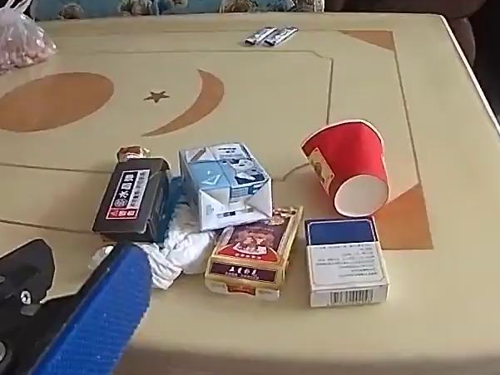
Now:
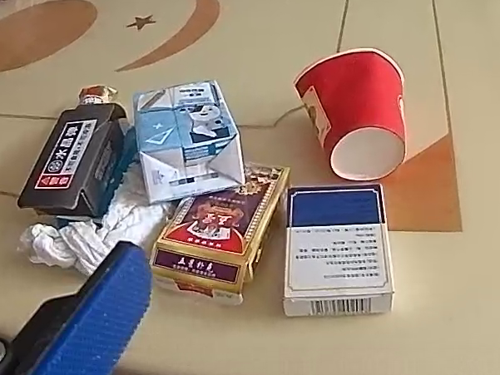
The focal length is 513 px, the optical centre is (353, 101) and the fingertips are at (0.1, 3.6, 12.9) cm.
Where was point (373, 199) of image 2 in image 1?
[368, 225]
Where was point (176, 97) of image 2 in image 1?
[217, 153]
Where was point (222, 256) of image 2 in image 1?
[262, 265]
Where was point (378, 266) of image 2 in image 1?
[376, 268]
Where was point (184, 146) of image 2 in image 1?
[231, 187]
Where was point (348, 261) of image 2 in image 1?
[354, 266]
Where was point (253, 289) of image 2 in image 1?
[286, 287]
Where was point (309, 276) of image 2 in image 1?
[328, 276]
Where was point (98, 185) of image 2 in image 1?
[158, 217]
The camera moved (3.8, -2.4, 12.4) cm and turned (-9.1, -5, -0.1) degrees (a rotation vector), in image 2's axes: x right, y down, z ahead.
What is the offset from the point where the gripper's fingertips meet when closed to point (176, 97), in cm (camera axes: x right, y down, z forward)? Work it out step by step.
In image 1: (217, 153)
Lens distortion: small
Without the rotation = (217, 153) rotated by (9.1, 5, 0.1) degrees = (264, 71)
Shift in x = 264 - 176 = 88 px
Pixels from centre = 264 - 353 = -89 px
Depth = (focal length * move right - pixels from centre * move ahead) / shift = (513 * 3.8 - (-89) * 12.4) / 88 = (1949.4 - (-1103.6)) / 88 = 3053 / 88 = 34.7 cm
Right of the camera ≈ -12.4 cm
Down from the camera ≈ -0.3 cm
Offset = (right, down, depth) - fingertips = (-12.4, -0.3, 34.7) - (0.1, 3.6, 12.9) = (-12.5, -3.9, 21.8) cm
Is that point where the fingertips would close? no
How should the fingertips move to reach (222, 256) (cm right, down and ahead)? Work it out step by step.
In image 1: (262, 265)
Lens distortion: significant, but it mostly cancels in the depth
Without the rotation = (262, 265) rotated by (9.1, 5, 0.1) degrees = (310, 177)
Shift in x = 310 - 222 = 88 px
Pixels from centre = 310 - 353 = -43 px
Depth = (focal length * move right - pixels from centre * move ahead) / shift = (513 * 3.8 - (-43) * 12.4) / 88 = (1949.4 - (-533.2)) / 88 = 2482.6 / 88 = 28.2 cm
Right of the camera ≈ -7.6 cm
Down from the camera ≈ 9.0 cm
Offset = (right, down, depth) - fingertips = (-7.6, 9.0, 28.2) - (0.1, 3.6, 12.9) = (-7.7, 5.4, 15.3) cm
Is that point where the fingertips would close? no
